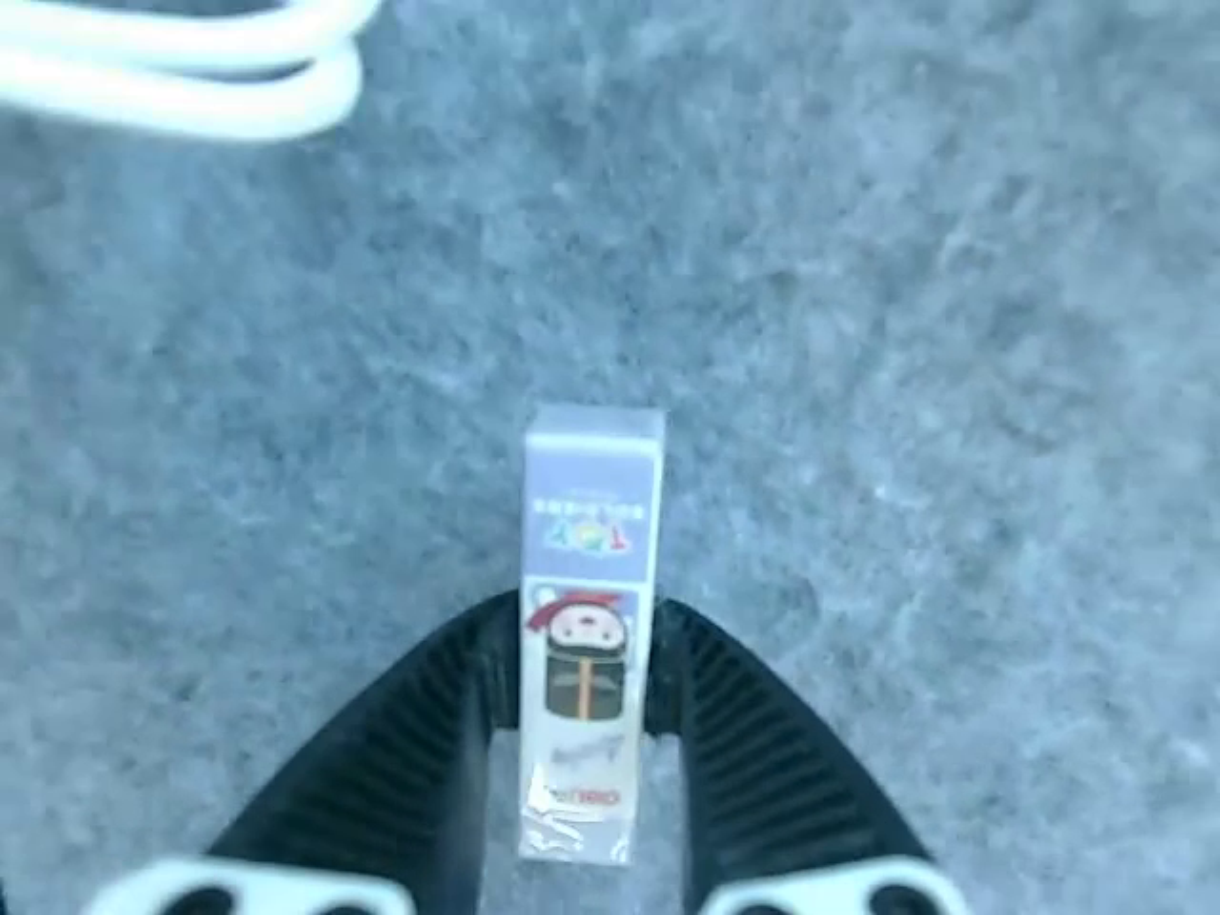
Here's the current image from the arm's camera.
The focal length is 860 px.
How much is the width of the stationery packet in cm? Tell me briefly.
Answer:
1.7 cm wide.
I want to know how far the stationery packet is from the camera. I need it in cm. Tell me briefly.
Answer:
About 10.5 cm from the camera.
